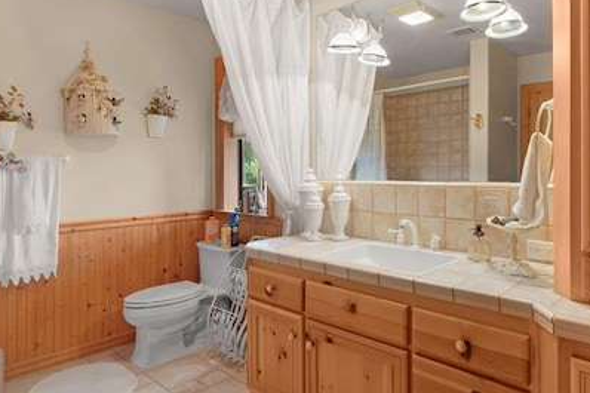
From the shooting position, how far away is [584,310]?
3.32 feet

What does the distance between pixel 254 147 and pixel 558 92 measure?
1.57m

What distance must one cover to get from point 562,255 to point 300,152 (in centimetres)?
158

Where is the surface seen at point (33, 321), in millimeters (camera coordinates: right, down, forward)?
(-1585, 756, 2841)

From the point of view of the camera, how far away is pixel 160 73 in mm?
3169

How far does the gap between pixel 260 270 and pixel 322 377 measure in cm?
59

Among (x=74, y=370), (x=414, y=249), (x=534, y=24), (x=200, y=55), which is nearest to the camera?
(x=534, y=24)

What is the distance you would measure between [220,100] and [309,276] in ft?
6.72

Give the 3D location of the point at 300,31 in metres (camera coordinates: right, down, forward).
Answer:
(0.04, -1.03, 2.37)

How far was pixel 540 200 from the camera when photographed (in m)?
1.34

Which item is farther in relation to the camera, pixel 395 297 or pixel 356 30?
pixel 356 30

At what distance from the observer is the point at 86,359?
2.97 meters

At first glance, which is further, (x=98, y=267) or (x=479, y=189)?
(x=98, y=267)

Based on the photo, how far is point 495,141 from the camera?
1.70 m

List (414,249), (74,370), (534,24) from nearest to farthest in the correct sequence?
1. (534,24)
2. (414,249)
3. (74,370)

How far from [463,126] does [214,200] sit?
7.56 ft

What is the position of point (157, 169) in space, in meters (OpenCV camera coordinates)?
(-1.02, -0.22, 3.24)

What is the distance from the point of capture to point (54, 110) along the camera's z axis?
110 inches

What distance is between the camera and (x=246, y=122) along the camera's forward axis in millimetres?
2204

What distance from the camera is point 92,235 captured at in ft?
9.82

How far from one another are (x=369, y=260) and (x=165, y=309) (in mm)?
1405

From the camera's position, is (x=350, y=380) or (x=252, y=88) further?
(x=252, y=88)

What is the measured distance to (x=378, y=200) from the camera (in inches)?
86.0
